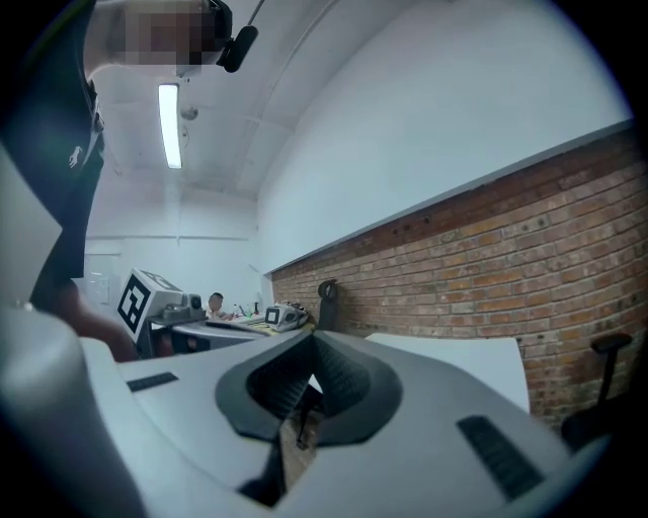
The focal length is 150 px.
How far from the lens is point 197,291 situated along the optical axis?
1.806 meters

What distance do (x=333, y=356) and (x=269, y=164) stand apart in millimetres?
2680

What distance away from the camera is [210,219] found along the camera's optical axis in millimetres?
2138

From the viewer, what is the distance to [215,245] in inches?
83.09

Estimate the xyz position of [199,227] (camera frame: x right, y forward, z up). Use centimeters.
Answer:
(-188.9, 201.7, 49.7)

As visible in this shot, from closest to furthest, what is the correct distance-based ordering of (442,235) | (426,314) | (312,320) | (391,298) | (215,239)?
(442,235) → (426,314) → (391,298) → (312,320) → (215,239)

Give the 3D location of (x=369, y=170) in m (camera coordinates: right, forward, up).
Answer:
(0.283, 0.801, 0.517)

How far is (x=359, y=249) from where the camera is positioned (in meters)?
1.051

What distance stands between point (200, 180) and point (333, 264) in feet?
8.697

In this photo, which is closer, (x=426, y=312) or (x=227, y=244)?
(x=426, y=312)

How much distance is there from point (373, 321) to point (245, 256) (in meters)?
2.176

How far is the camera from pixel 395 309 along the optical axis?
2.724 feet

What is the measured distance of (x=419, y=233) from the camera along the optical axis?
2.365 feet

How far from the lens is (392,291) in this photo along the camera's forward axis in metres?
0.853

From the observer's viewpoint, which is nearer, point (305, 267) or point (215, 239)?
point (305, 267)

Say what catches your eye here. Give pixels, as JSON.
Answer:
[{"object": "table", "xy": [476, 355]}]

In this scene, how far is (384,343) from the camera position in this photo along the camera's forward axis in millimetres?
744

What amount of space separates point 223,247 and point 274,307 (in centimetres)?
154.3
